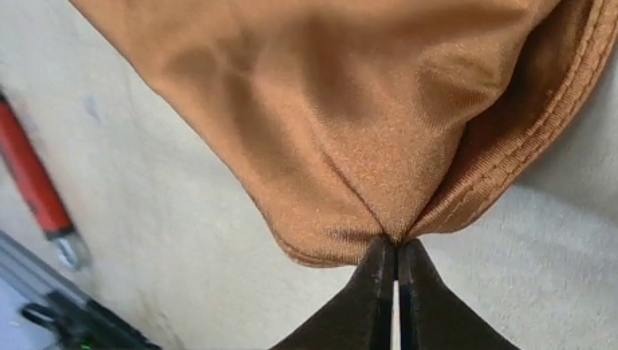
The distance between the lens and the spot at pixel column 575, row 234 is 14.7 centimeters.
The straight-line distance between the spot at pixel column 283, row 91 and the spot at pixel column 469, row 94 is 6.3 centimeters.
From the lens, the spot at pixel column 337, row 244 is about 16.2 centimeters away.
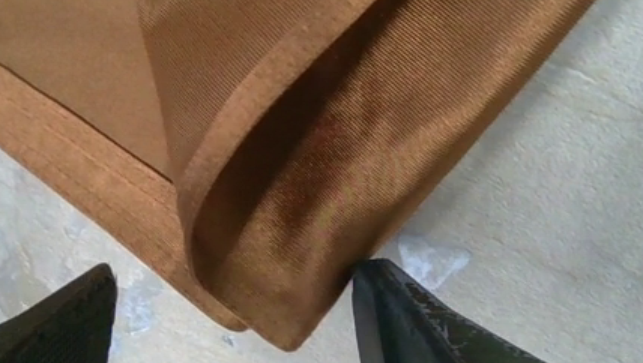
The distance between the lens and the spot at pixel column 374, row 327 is 14.1 centimeters.
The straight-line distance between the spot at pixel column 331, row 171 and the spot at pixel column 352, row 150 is 0.7 centimeters.
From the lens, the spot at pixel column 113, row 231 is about 17.0 centimeters away.
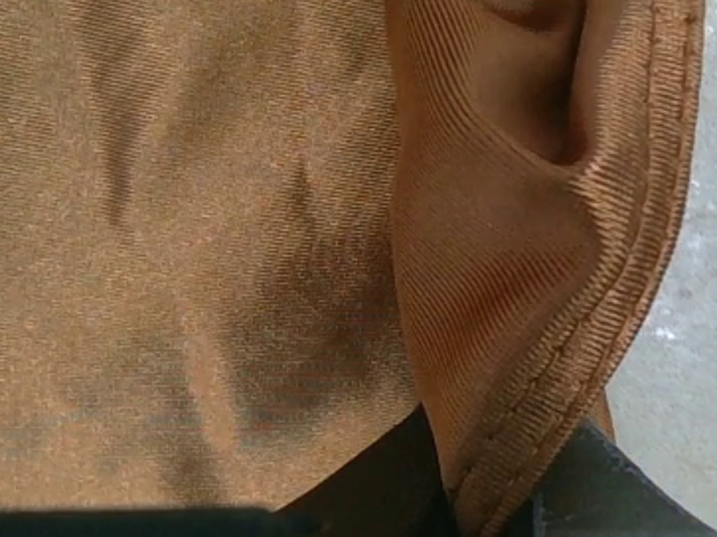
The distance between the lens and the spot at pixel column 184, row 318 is 15.0 centimeters.
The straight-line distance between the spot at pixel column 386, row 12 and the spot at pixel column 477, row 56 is 2.8 centimeters.
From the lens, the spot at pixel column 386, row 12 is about 13.1 centimeters away.
